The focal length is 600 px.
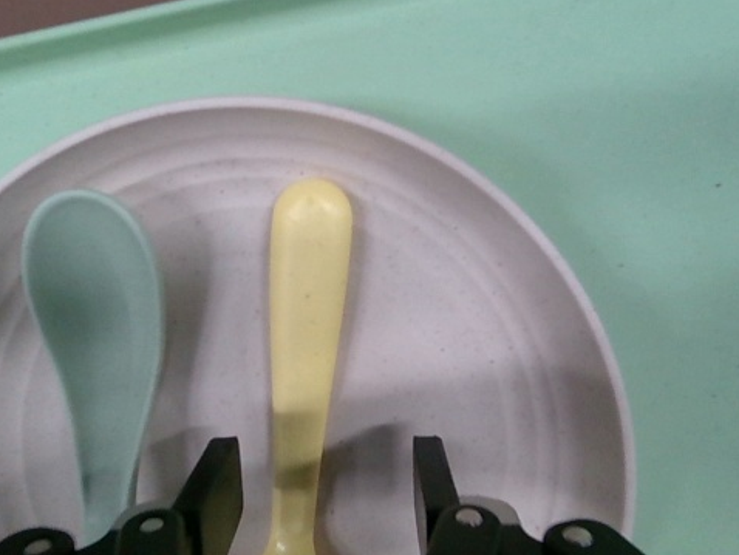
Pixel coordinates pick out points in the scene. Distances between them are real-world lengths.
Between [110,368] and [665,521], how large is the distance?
165 millimetres

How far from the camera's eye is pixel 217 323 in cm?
17.2

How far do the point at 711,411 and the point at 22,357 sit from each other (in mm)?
200

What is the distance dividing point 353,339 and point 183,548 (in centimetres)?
7.6

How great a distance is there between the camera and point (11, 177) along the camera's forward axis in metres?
0.15

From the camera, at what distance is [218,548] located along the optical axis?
13.8 cm

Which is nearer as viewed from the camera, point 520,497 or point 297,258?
point 297,258

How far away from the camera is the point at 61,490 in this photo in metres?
0.17

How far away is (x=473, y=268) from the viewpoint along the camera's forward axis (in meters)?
0.17

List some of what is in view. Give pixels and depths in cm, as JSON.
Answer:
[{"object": "yellow fork", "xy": [309, 292], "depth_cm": 15.7}, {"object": "grey-green spoon", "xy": [99, 323], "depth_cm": 15.9}, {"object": "plate", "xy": [486, 292], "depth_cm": 17.0}]

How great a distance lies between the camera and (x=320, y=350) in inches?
6.26

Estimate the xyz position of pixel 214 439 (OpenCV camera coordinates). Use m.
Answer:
(-0.041, 0.043, 0.159)

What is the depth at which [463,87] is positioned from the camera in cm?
16.8

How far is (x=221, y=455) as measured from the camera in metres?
0.15

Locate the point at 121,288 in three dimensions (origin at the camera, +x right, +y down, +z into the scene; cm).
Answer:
(-6.5, 0.3, 15.7)

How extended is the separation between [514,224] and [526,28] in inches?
2.29
